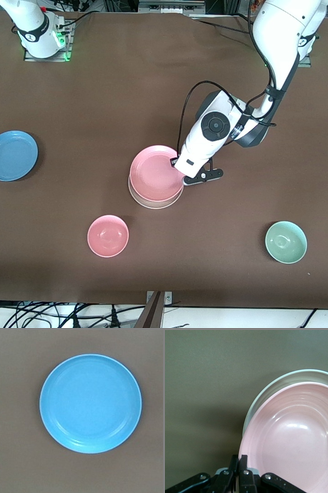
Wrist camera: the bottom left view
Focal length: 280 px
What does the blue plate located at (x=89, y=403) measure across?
19.9 cm.
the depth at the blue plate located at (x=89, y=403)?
55.3 cm.
